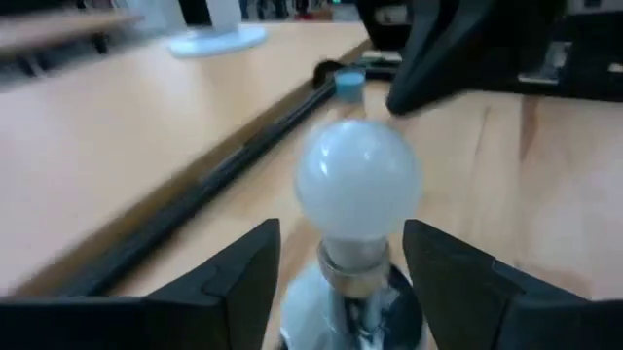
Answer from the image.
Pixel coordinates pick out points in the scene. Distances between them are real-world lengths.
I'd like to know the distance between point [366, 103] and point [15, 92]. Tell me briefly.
81.8 cm or so.
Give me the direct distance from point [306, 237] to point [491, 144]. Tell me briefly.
Somewhere around 26.5 cm.
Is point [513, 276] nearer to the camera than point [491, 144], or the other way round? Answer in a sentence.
Pretty sure it's point [513, 276].
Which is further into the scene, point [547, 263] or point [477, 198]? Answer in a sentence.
Point [477, 198] is the more distant one.
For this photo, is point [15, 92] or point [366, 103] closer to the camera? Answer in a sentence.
It looks like point [366, 103] is nearer.
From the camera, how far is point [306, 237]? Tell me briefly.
Maybe 29.2 cm.
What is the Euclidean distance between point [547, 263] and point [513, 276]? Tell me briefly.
Estimated: 23.3 cm.
